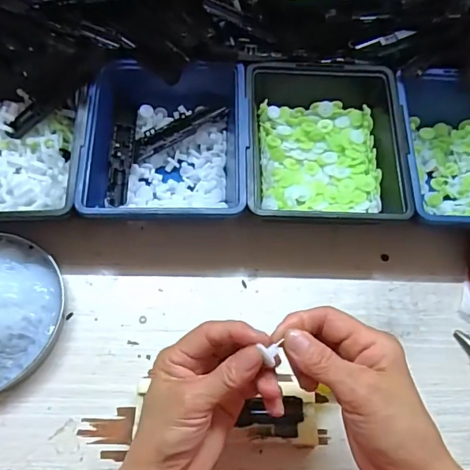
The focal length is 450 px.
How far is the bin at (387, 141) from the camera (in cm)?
43.3
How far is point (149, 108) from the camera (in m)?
0.401
